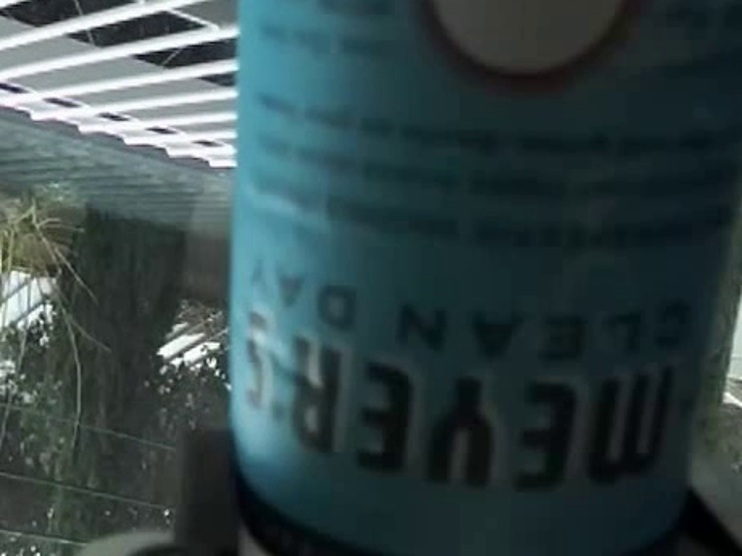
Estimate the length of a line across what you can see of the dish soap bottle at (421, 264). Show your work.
Physical span ≈ 5.3 cm
Edge pixels: (231, 259), (737, 274)
Apparent span = √((737 − 231)² + (274 − 259)²) = 506 px
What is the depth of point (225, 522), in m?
0.135
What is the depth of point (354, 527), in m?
0.127
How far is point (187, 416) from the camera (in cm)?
66.9
